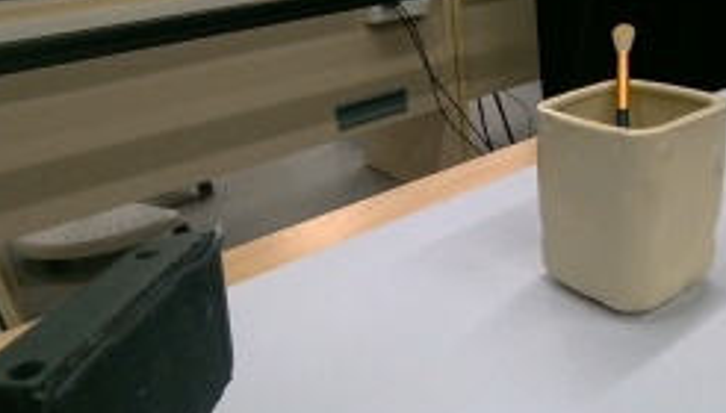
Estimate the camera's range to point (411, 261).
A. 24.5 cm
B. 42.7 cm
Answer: B. 42.7 cm
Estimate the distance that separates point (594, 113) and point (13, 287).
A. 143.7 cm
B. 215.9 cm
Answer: A. 143.7 cm
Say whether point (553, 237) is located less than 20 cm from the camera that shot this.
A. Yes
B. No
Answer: B. No
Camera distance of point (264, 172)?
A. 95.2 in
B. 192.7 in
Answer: A. 95.2 in
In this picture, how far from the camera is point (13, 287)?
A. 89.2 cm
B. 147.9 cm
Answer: B. 147.9 cm
